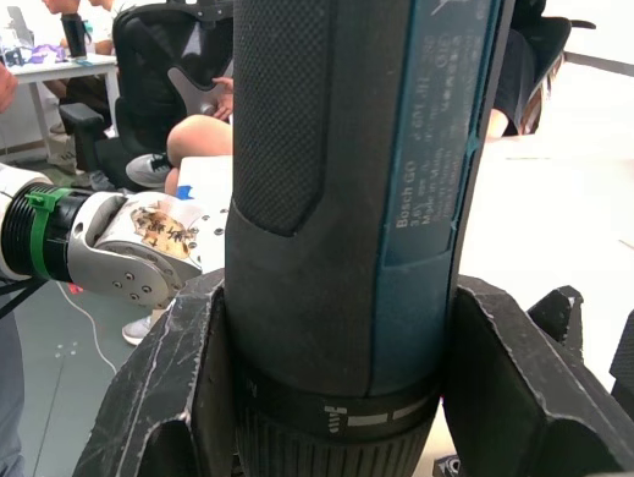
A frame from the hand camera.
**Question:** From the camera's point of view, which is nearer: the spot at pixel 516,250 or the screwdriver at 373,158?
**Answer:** the screwdriver at 373,158

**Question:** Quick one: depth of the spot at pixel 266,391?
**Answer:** approximately 7.4 cm

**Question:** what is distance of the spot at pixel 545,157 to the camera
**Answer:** approximately 65.0 cm

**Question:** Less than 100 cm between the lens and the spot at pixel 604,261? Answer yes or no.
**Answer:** yes

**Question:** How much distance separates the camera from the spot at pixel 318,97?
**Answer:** approximately 5.6 cm

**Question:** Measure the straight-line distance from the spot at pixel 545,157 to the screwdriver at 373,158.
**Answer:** approximately 67.3 cm

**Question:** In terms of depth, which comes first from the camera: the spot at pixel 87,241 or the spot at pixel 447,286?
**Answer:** the spot at pixel 447,286

